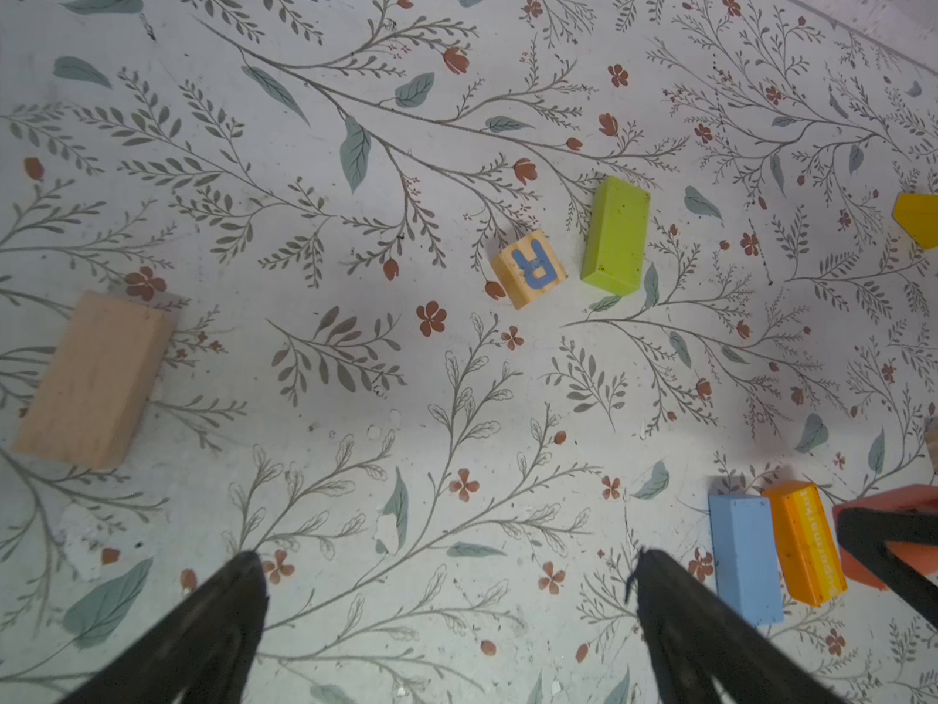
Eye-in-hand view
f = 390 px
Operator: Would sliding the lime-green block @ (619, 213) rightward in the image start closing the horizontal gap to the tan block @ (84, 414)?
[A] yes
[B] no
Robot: B
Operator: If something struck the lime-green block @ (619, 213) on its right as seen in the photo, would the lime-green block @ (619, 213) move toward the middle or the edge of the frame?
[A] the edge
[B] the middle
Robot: B
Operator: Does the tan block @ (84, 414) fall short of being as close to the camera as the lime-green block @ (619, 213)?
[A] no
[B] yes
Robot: A
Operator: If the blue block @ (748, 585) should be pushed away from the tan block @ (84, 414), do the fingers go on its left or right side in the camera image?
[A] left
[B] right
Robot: A
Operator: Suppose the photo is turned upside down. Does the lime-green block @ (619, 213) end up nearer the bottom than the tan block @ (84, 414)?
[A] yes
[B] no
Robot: A
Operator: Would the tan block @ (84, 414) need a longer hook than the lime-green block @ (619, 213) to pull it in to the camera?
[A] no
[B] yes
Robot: A
